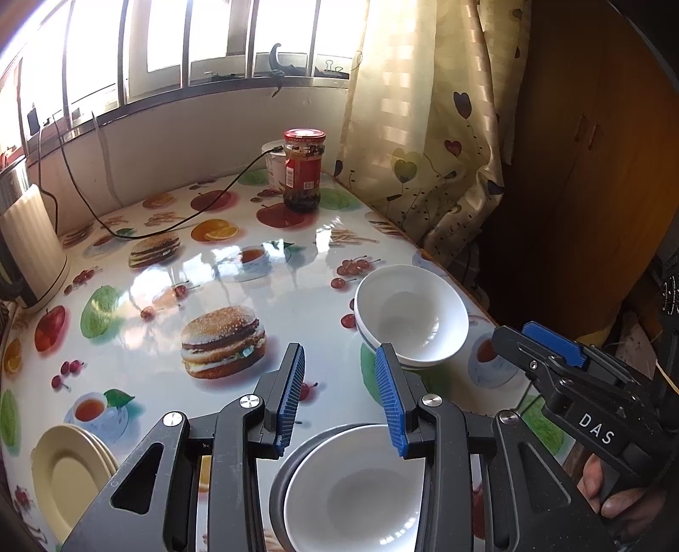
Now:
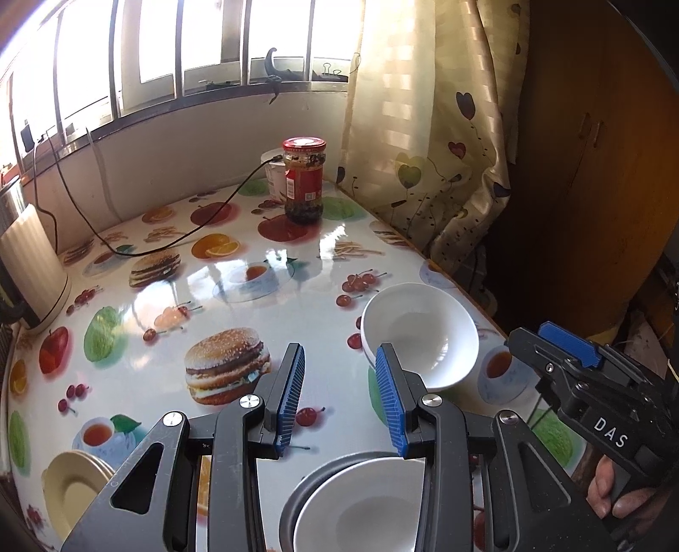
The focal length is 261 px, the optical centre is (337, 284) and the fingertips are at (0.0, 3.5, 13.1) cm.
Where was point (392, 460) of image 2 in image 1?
[382, 430]
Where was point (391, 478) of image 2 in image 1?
[384, 450]
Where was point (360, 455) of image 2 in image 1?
[351, 426]
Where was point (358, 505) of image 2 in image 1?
[350, 477]
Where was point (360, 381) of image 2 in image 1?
[352, 357]
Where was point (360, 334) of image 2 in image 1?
[354, 314]
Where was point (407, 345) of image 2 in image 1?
[399, 326]
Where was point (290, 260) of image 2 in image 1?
[286, 244]
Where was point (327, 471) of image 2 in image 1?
[318, 442]
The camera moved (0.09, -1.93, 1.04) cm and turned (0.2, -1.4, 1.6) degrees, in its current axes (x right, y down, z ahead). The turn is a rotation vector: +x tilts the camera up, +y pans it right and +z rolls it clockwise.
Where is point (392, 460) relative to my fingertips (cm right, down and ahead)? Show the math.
In image 1: (382, 430)
Lens distortion: too large to triangulate
Depth by eye ≈ 12.9 cm
Right of the camera ≈ 3.3 cm
Down from the camera ≈ 10.6 cm
From the fingertips = (right, down, depth) - fingertips = (3.3, 10.6, 12.9) - (0.0, 3.5, 13.1) = (3.3, 7.1, -0.2) cm
If I closed now, would that point be between the fingertips? no
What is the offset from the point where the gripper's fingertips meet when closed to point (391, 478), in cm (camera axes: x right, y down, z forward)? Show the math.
In image 1: (384, 450)
Lens distortion: too large to triangulate
Depth by eye ≈ 12.6 cm
Right of the camera ≈ 3.4 cm
Down from the camera ≈ 11.9 cm
From the fingertips = (right, down, depth) - fingertips = (3.4, 11.9, 12.6) - (0.0, 3.5, 13.1) = (3.4, 8.4, -0.5) cm
If I closed now, would that point be between the fingertips? no
